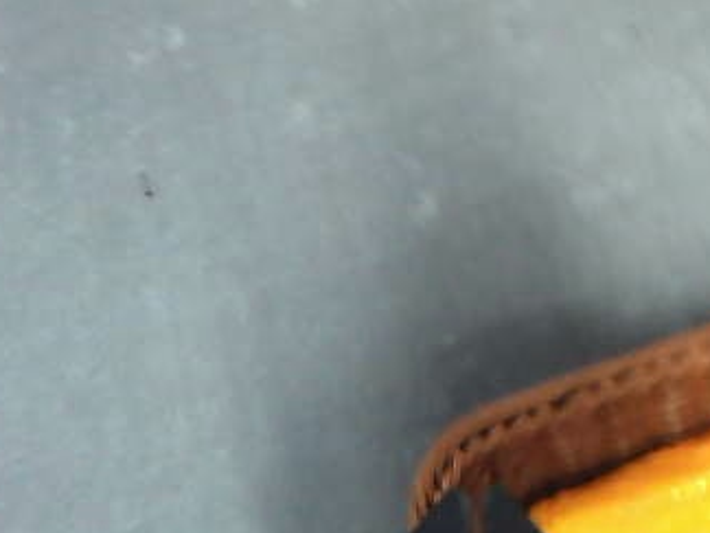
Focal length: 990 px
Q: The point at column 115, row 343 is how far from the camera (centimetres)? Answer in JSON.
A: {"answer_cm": 44.6}
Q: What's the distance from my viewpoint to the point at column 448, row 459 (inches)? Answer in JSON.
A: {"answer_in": 12.6}
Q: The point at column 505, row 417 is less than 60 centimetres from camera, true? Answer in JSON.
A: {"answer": true}
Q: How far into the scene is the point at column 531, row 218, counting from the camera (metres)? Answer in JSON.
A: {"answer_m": 0.429}
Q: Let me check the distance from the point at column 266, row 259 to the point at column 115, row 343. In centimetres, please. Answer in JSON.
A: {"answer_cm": 7.3}
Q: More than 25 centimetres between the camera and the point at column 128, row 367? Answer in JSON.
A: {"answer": true}
